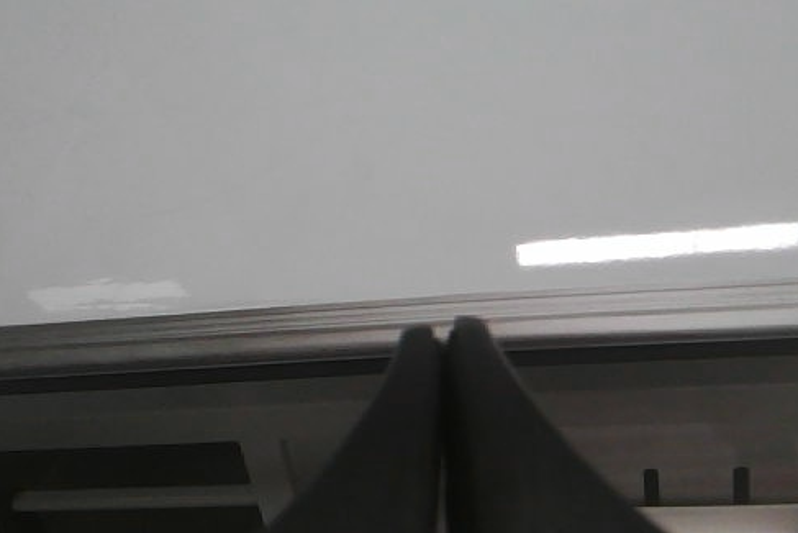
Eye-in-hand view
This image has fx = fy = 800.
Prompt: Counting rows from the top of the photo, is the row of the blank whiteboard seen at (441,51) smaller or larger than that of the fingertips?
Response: smaller

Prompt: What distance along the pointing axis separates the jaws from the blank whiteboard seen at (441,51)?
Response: 22.1 cm

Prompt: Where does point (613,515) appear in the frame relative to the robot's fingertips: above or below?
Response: below

